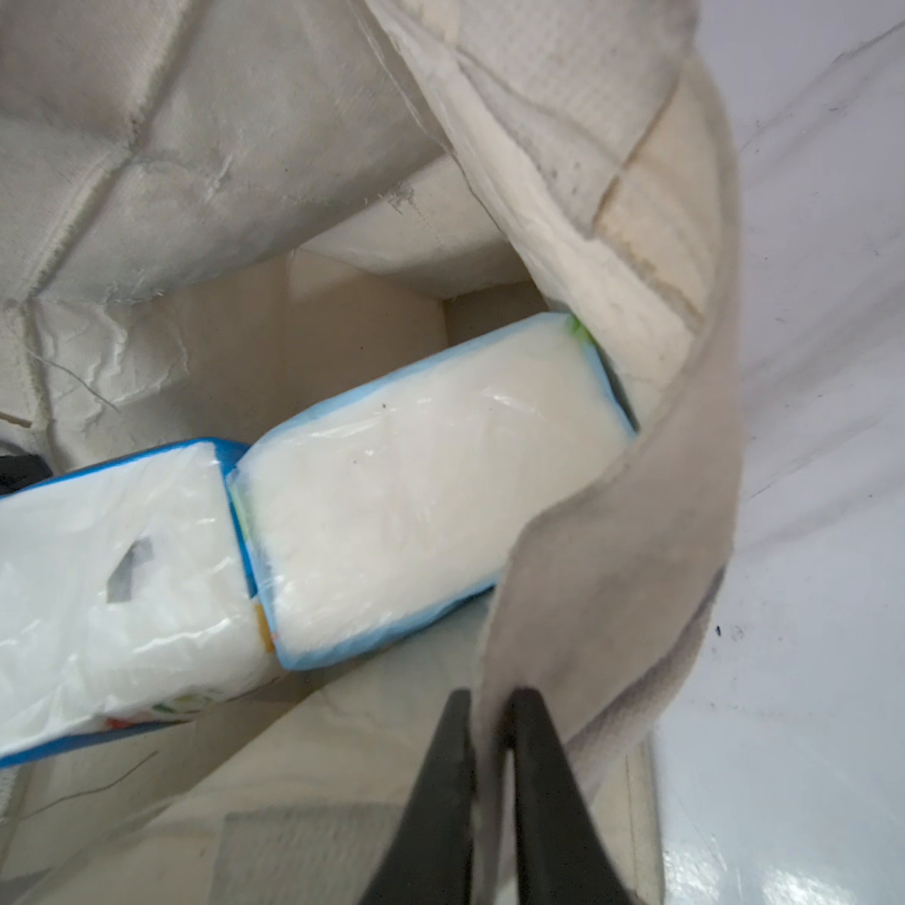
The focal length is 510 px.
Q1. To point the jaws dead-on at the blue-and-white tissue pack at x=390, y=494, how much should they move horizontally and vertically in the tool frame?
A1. 25 mm to the left and 22 mm up

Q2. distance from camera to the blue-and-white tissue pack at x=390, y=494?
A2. 121 mm

